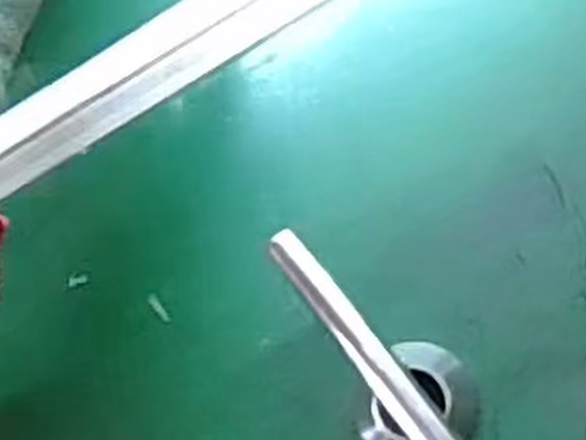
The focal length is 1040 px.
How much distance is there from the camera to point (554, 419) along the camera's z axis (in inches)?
20.61

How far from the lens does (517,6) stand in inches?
22.11

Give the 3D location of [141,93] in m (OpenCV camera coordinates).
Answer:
(-0.083, -0.069, 0.576)

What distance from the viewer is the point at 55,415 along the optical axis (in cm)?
55.4

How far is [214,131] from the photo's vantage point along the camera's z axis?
1.865 feet

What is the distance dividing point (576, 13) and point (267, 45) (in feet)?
0.547

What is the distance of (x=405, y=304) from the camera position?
21.31 inches

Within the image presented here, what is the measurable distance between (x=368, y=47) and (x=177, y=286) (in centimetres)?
16.6

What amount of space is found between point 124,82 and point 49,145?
54 mm

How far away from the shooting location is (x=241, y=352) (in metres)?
0.550

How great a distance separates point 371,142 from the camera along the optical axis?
1.839 ft

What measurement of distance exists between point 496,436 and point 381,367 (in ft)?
0.302

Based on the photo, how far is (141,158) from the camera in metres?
0.566

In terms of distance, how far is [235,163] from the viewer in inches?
22.18

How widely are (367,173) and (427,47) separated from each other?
0.251ft

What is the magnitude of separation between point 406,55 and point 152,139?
145 mm

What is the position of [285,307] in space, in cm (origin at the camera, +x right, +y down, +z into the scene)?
(-0.4, 4.7, 54.8)

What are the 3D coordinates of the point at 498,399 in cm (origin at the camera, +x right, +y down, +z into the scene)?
(10.6, 9.3, 52.8)
